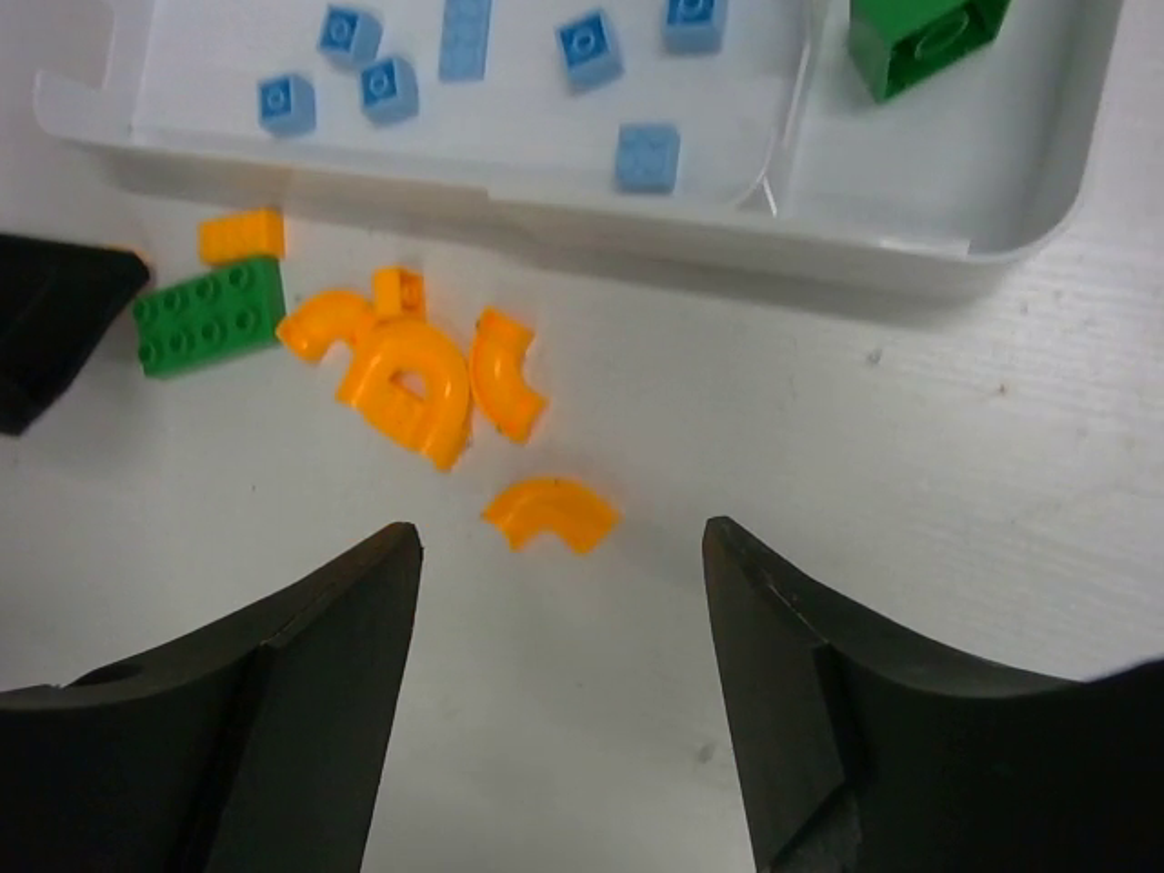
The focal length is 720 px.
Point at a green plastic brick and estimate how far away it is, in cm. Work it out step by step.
Position in the image: (215, 317)
Opposite edges: (198, 278), (222, 358)
Apparent size = sqrt((222 - 198)**2 + (358 - 278)**2) = 84 px
Real size ~ 3.1 cm
Distance = focal length * real size / apparent size = 720 * 3.1 / 84 = 26.6 cm
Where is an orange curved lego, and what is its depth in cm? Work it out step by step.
Position in the image: (531, 508)
Opposite edges: (484, 511), (619, 519)
Apparent size = sqrt((619 - 484)**2 + (519 - 511)**2) = 135 px
Real size ~ 4.3 cm
Distance = focal length * real size / apparent size = 720 * 4.3 / 135 = 22.9 cm
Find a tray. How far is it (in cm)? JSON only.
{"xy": [923, 191], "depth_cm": 19.0}
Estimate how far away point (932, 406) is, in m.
0.192
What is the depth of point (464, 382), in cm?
22.9
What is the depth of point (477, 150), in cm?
23.3
